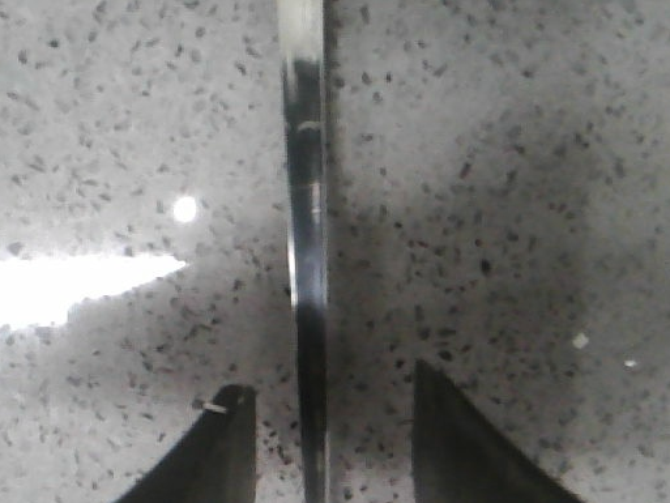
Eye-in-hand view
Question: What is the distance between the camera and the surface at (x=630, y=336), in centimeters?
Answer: 14.0

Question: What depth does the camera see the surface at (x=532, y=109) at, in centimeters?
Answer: 12.9

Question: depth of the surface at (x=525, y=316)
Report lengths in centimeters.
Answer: 13.7

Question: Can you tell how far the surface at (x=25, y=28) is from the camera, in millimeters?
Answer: 119

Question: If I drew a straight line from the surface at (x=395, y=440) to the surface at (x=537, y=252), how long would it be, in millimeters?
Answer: 51

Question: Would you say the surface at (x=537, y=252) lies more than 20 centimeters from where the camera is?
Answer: Nope.

